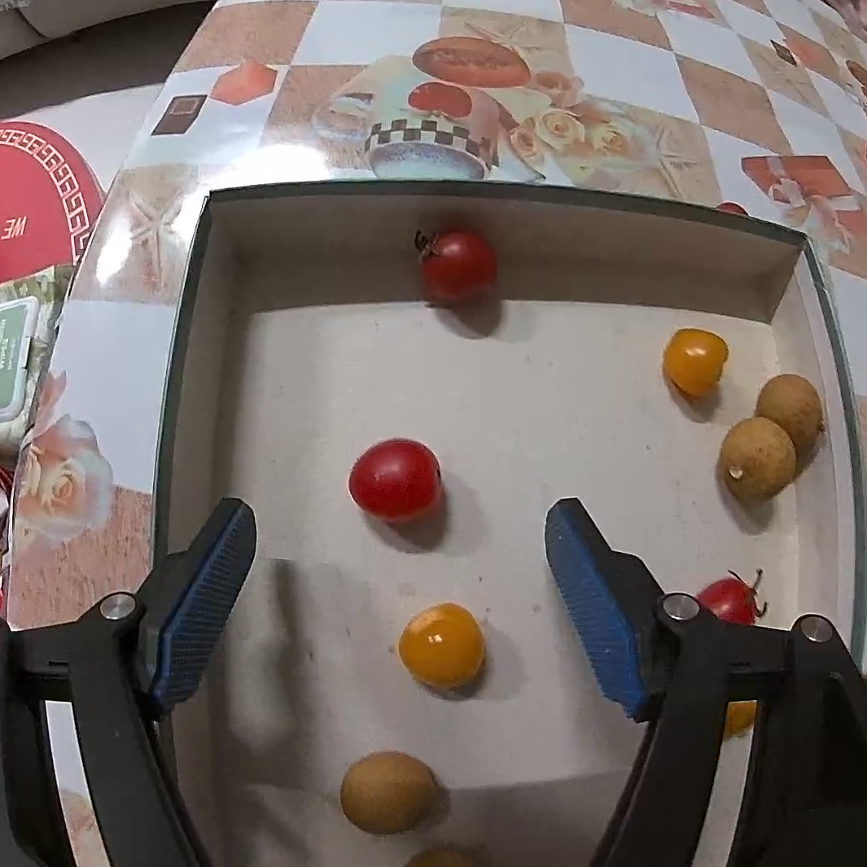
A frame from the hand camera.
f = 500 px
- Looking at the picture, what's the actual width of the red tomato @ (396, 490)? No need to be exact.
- 1 inch
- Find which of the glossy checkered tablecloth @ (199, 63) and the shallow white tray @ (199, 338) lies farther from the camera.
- the glossy checkered tablecloth
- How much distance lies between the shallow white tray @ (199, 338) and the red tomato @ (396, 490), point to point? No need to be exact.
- 3 inches
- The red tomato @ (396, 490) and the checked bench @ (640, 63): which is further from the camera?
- the checked bench
